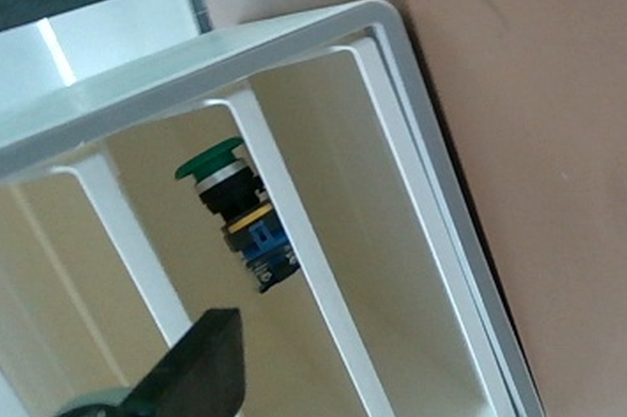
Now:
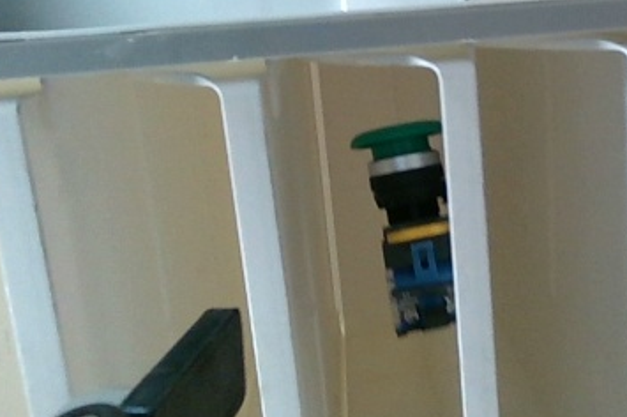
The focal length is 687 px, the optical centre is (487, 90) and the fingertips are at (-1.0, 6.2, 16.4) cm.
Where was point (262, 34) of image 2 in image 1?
[95, 120]
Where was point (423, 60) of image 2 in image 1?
[214, 100]
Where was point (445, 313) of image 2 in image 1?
[290, 265]
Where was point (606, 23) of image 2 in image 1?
[332, 35]
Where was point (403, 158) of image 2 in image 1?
[219, 171]
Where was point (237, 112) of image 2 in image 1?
[94, 180]
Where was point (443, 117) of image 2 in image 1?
[243, 133]
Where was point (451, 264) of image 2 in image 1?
[283, 230]
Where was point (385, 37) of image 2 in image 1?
[183, 94]
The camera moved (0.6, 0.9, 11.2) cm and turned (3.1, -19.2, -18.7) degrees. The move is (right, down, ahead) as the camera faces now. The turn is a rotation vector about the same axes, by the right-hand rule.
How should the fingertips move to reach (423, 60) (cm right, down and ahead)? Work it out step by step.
Match in image 1: (214, 100)
Lens distortion: small
Without the rotation = (214, 100) rotated by (-3.1, 19.2, 18.7) degrees = (458, 89)
Parallax in x = 458 - 423 = 35 px
Pixels from centre = 458 - 487 = -29 px
Depth = (focal length * move right - pixels from centre * move ahead) / parallax = (687 * 0.6 - (-29) * 11.2) / 35 = (412.2 - (-324.8)) / 35 = 737 / 35 = 21.1 cm
Right of the camera = (x - centre x) * depth / focal length = (423 - 487) * 21.1 / 687 = -2.0 cm
Down from the camera = (y - centre y) * depth / focal length = (60 - 90) * 21.1 / 687 = -0.9 cm
From the fingertips = (right, down, depth) - fingertips = (-2.0, -0.9, 21.1) - (-1.0, 6.2, 16.4) = (-1.0, -7.1, 4.7) cm
Between the fingers? no
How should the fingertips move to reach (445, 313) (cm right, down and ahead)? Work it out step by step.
Match in image 1: (290, 265)
Lens distortion: small
Without the rotation = (290, 265) rotated by (-3.1, 19.2, 18.7) degrees = (471, 261)
Parallax in y = 261 - 313 = -52 px
Pixels from centre = 261 - 90 = 171 px
Depth = (focal length * move down - pixels from centre * move ahead) / parallax = (687 * 0.9 - 171 * 11.2) / (-52) = (618.3 - 1915.2) / (-52) = -1296.9 / (-52) = 24.9 cm
Right of the camera = (x - centre x) * depth / focal length = (445 - 487) * 24.9 / 687 = -1.5 cm
Down from the camera = (y - centre y) * depth / focal length = (313 - 90) * 24.9 / 687 = 8.1 cm
From the fingertips = (right, down, depth) - fingertips = (-1.5, 8.1, 24.9) - (-1.0, 6.2, 16.4) = (-0.5, 1.9, 8.5) cm
Between the fingers? no
